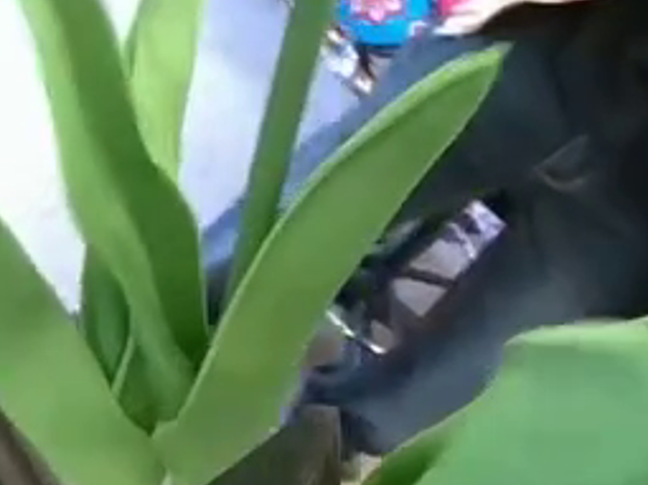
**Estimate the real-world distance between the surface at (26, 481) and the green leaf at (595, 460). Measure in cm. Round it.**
~29 cm

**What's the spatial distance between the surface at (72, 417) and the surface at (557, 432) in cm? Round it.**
~9 cm

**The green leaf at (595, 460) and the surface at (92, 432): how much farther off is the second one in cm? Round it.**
~6 cm

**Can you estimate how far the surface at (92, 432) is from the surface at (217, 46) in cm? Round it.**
~195 cm

